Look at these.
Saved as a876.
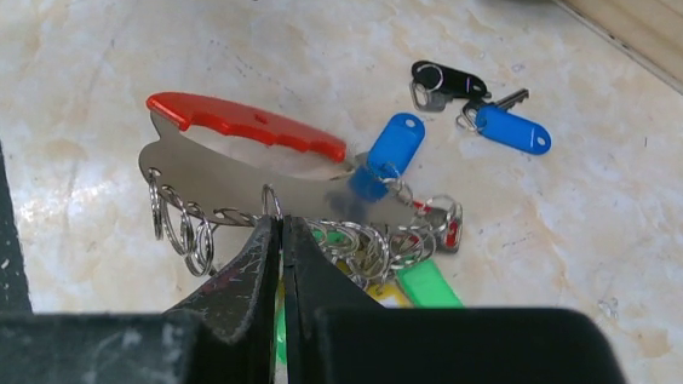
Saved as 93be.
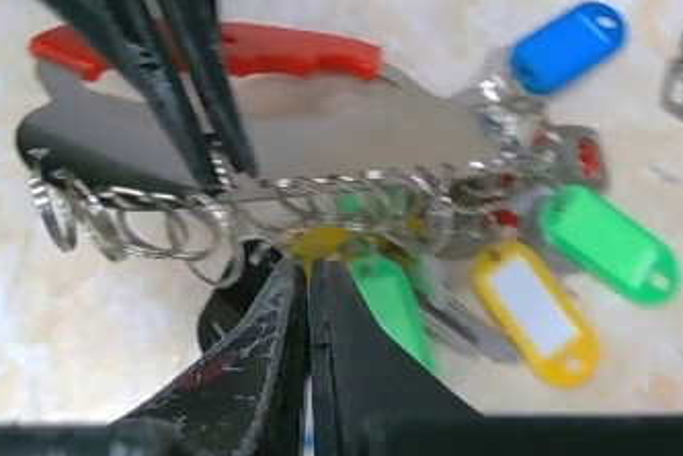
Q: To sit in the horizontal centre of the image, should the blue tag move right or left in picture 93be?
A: left
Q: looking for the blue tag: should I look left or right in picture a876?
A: right
